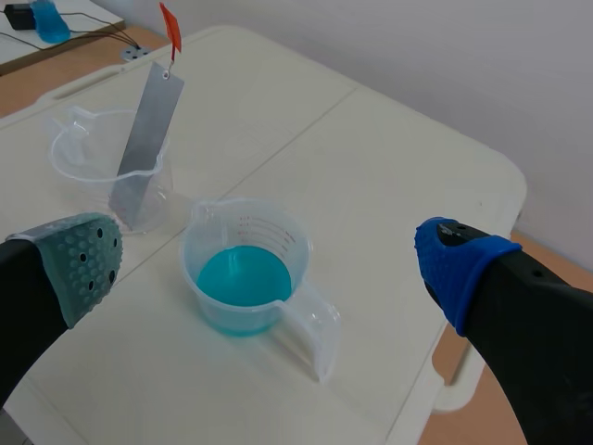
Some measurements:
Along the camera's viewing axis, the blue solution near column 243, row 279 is 31.6 centimetres out.
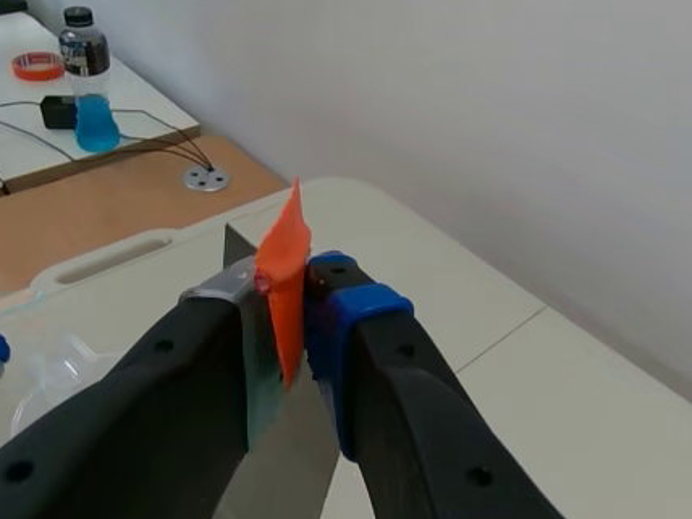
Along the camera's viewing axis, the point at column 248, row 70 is 101.6 centimetres out.
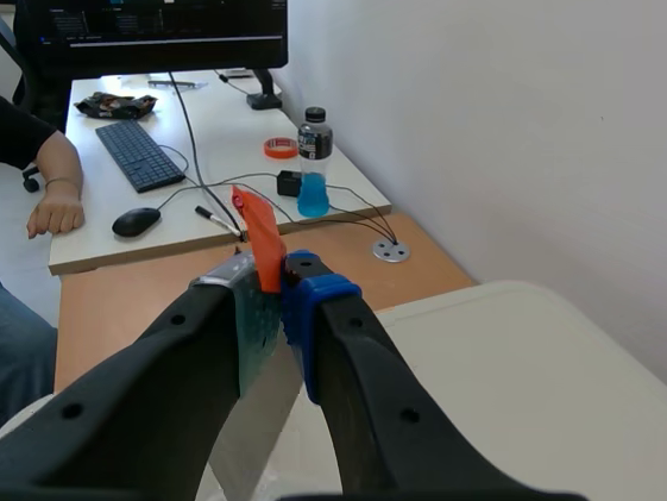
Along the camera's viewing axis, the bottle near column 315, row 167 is 95.9 centimetres out.
